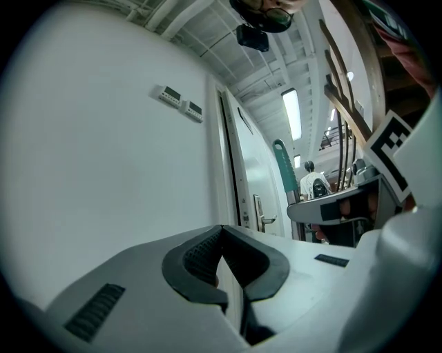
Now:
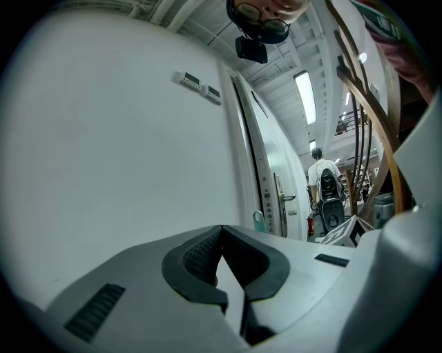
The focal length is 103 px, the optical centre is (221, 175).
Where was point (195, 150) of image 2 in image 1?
[165, 175]
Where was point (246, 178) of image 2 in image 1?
[222, 202]
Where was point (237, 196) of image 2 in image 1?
[211, 221]
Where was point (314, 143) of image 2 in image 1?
[299, 158]
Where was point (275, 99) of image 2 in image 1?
[263, 115]
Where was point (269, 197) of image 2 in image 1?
[248, 220]
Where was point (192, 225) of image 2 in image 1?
hidden
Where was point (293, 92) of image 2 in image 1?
[280, 109]
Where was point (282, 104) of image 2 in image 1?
[268, 120]
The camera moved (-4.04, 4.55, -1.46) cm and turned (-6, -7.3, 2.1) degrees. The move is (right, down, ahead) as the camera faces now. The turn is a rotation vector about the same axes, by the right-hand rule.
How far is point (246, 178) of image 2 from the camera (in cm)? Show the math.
In image 1: (222, 202)
Lens distortion: small
With the camera's turn undone = (222, 202) rotated by (6, 7.3, -2.1) degrees = (236, 191)
Parallax in y = 191 - 178 = 13 px
Pixels from centre = 191 - 175 = 16 px
Depth = (focal length * move down - pixels from centre * move ahead) / parallax = (103 * 4.55 - 16 * (-1.46)) / 13 = (468.65 - (-23.36)) / 13 = 492.01 / 13 = 37.8 cm
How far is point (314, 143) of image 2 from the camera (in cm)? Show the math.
In image 1: (299, 158)
Lens distortion: too large to triangulate
Estimated depth ~ 271.1 cm
